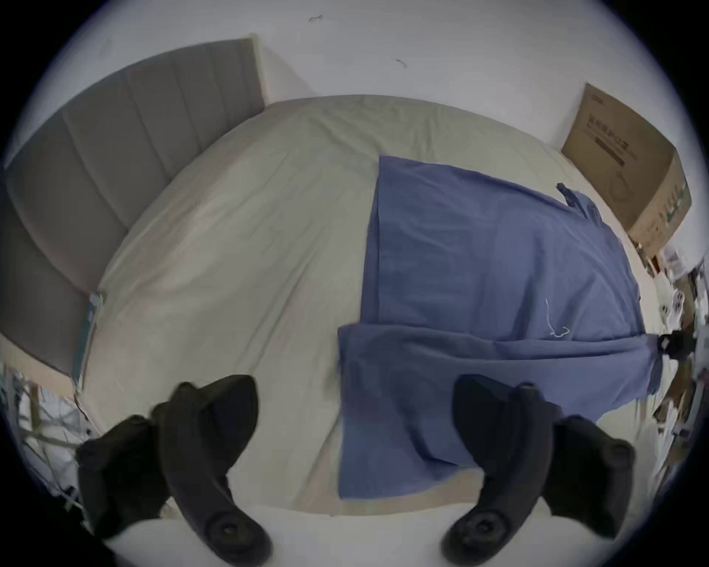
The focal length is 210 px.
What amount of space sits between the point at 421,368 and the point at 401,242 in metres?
0.121

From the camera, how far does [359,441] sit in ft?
0.384

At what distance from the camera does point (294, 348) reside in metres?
0.153

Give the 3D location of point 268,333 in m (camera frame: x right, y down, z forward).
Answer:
(-0.070, 0.040, 0.159)

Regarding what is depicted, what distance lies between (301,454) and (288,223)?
0.220 m

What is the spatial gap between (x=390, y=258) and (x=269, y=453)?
0.632 feet

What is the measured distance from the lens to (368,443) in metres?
0.115

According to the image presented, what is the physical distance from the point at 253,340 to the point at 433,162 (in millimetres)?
361

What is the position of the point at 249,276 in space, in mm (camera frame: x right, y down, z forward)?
(-102, -8, 187)

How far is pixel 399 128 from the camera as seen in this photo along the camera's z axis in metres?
0.385

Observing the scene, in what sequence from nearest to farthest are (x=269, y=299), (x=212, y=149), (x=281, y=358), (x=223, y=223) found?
(x=281, y=358), (x=269, y=299), (x=223, y=223), (x=212, y=149)

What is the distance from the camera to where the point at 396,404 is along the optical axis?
5.12 inches

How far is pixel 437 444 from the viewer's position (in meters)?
0.111

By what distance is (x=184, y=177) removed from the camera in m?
0.326

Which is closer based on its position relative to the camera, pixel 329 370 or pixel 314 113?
pixel 329 370

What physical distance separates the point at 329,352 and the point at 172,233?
29.1 centimetres

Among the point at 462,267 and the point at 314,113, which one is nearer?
the point at 462,267

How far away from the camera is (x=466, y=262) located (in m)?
0.193

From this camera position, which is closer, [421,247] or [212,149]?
[421,247]

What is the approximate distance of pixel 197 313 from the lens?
16.6 centimetres

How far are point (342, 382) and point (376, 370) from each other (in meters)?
0.025

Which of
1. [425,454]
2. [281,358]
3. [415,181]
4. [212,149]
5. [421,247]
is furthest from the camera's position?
[212,149]

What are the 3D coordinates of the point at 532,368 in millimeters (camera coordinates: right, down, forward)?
(144, 68, 121)
